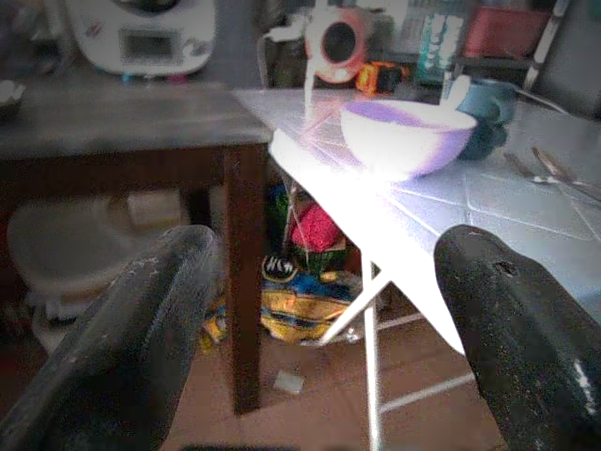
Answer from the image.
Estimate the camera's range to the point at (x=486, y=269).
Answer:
79 mm.
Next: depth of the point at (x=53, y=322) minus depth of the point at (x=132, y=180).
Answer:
315 mm.
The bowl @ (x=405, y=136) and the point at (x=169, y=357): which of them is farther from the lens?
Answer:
The bowl @ (x=405, y=136).
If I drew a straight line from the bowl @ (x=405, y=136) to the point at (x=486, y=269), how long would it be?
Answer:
295 mm.
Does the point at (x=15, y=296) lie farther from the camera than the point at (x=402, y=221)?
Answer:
Yes.
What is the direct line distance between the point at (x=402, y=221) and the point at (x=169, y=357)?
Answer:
284 mm.
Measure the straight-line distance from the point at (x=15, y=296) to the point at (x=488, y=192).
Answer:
1096 mm.
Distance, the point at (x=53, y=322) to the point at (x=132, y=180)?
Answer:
523 mm.
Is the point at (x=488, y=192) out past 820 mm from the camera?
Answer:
No.
